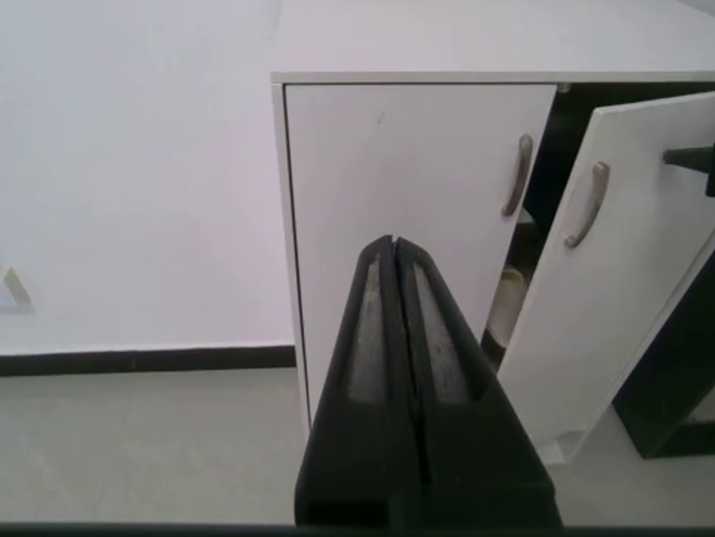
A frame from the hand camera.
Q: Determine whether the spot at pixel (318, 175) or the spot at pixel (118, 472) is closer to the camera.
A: the spot at pixel (318, 175)
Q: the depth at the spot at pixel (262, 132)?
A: I'd estimate 27.0 inches.
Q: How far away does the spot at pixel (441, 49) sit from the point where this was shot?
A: About 16.4 inches.
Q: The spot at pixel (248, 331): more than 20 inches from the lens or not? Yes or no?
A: Yes.
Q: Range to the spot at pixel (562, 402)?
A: 29.5 inches.
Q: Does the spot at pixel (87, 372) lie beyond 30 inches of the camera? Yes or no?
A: Yes.
